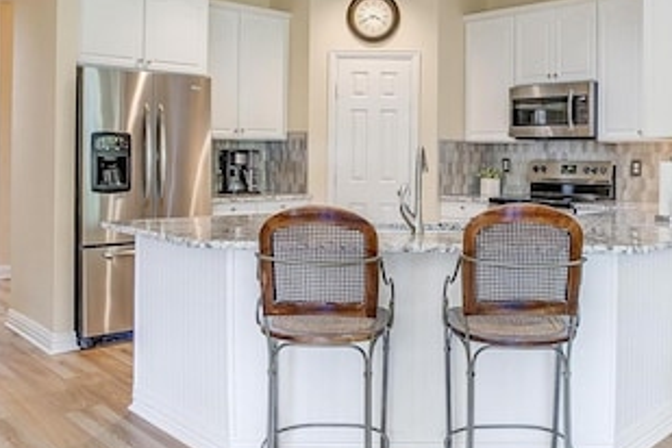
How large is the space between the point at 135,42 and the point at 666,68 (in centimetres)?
334

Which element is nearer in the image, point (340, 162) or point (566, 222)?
point (566, 222)

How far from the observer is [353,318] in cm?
235

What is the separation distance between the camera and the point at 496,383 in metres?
2.66

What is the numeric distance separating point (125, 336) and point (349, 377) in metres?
2.44

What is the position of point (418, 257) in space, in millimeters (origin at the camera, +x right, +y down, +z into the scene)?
(322, 125, 2653)

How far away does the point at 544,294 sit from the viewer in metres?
2.27

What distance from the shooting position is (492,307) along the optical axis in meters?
2.27

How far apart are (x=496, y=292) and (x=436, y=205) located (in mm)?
3342

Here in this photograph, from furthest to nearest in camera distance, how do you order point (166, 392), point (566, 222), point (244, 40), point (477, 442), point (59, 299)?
point (244, 40) > point (59, 299) > point (166, 392) > point (477, 442) > point (566, 222)

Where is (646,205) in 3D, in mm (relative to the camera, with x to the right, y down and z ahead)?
(2219, -131, 4764)

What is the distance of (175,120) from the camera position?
15.4 feet

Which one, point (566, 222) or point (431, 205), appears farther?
point (431, 205)

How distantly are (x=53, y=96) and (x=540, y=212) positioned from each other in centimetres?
332

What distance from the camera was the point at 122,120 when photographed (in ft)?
14.7

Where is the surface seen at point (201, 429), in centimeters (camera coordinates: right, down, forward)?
(-53, 82, 297)

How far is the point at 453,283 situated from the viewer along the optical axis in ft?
8.69

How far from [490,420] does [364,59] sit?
11.5 ft

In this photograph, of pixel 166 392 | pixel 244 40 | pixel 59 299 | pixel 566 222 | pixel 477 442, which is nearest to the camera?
pixel 566 222

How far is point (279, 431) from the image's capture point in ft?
8.56

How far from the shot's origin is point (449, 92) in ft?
17.9

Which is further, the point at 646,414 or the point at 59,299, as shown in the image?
the point at 59,299

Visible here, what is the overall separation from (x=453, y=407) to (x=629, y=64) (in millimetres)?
3019
